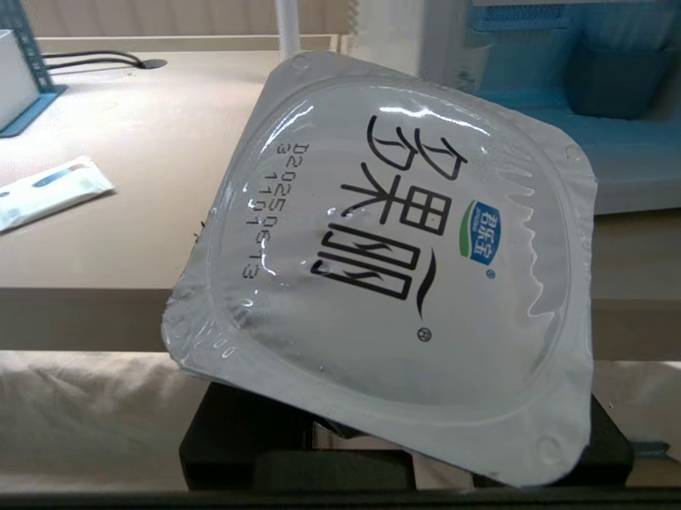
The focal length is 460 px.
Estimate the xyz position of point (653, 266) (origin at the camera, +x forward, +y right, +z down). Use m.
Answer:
(0.425, 0.288, 0.011)

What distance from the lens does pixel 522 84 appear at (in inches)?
23.06

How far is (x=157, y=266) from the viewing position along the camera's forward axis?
1.398ft

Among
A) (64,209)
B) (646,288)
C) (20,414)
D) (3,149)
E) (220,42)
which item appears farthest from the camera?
(220,42)

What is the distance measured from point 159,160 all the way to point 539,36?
486mm

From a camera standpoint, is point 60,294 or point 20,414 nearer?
point 60,294

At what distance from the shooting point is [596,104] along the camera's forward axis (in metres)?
0.528

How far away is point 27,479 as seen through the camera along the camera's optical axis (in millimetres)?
758

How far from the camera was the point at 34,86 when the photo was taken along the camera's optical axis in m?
0.716

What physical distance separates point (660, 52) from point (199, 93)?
630 mm

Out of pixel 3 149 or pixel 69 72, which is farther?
pixel 69 72

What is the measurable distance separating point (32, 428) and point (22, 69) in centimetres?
56.6

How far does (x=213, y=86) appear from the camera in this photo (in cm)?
77.7

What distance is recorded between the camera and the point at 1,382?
2.384 feet

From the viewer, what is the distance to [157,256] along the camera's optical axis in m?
0.437

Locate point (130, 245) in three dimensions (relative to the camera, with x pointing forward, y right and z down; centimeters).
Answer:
(44.9, -20.4, -0.9)

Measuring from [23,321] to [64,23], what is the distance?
2.467 feet

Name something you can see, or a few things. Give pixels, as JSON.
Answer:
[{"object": "cup", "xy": [394, 256]}]
